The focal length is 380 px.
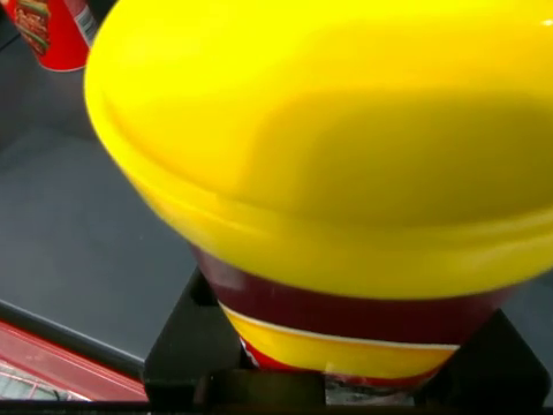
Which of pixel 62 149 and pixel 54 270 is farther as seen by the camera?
pixel 62 149

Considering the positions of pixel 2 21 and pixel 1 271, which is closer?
pixel 1 271

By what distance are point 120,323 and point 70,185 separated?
12.5 centimetres

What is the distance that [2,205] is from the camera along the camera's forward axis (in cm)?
28.6

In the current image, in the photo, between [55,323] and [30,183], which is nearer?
[55,323]

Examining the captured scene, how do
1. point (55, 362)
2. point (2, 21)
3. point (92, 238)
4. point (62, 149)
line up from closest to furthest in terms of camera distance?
point (55, 362), point (92, 238), point (62, 149), point (2, 21)

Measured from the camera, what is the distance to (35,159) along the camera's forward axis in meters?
0.312

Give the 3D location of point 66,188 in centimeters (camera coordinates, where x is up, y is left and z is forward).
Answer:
(1.4, 15.9, 29.4)

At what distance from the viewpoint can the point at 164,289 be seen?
0.244 m

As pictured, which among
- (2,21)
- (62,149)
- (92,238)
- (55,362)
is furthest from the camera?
(2,21)

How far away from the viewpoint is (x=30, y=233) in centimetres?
27.2

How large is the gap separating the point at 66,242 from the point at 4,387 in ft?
3.543

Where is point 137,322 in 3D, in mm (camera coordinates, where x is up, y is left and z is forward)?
(-69, 83, 232)

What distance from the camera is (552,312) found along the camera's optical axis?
23.0 cm

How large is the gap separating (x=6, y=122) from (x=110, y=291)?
0.661 feet

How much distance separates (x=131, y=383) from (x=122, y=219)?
0.112m

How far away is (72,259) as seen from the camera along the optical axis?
0.258 meters

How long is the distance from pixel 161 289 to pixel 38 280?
0.266ft

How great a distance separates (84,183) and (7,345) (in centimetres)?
11.9

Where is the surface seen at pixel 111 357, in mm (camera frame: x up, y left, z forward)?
(-87, 95, 223)

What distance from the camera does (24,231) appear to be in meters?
0.273

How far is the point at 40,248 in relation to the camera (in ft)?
0.867

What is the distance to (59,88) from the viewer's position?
1.184ft
